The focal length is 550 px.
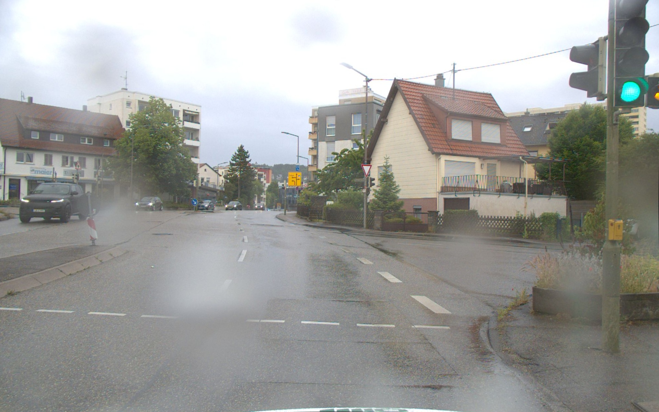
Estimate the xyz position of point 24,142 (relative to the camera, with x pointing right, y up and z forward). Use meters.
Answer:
(-38.76, 7.14, 69.10)

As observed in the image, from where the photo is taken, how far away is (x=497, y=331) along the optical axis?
6.54 meters

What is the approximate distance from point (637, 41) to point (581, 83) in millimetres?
748

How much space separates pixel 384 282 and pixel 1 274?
6731 mm

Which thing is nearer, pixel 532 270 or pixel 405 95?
pixel 532 270

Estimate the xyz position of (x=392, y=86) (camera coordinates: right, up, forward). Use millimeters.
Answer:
(3736, 7204, 36067)

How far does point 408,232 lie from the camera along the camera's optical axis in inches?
1116

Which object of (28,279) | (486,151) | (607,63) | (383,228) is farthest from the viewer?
(486,151)

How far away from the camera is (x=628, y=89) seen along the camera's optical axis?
528cm

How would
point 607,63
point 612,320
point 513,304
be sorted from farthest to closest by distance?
point 513,304 > point 612,320 > point 607,63

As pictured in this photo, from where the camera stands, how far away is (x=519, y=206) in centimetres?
3154

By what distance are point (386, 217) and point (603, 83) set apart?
25.7 meters

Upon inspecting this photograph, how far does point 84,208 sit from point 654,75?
13.0 m

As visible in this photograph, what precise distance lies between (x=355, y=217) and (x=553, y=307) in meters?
25.7

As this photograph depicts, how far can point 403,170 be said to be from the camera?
117ft

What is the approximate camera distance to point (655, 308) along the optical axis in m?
6.68

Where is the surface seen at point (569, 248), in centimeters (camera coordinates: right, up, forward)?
(326, -60, 772)

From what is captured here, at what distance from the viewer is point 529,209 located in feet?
105

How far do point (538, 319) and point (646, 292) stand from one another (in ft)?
4.18

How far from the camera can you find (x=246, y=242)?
19.2m

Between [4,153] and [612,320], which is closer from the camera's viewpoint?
[612,320]

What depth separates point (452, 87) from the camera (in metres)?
38.1

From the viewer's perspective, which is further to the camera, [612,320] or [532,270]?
[532,270]
